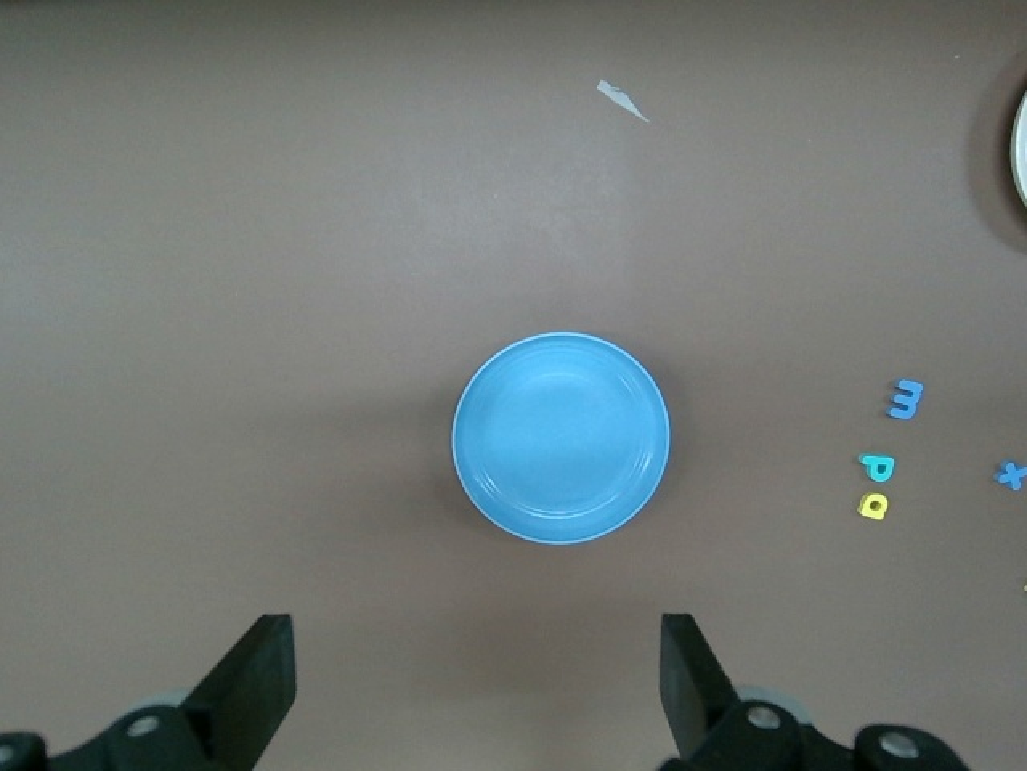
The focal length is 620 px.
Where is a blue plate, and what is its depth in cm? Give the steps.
Position in the image: (562, 424)
Opposite edges: (453, 438), (668, 438)
Span in the image = 668 − 453 = 215 px
Physical span ≈ 19.5 cm
Distance from the camera = focal length × physical span / span in the image = 620 × 19.5 / 215 = 56.2 cm
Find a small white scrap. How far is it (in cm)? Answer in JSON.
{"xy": [618, 97], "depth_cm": 53.7}
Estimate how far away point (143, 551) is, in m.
0.598
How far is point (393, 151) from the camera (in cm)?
54.1
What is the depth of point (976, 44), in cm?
53.4
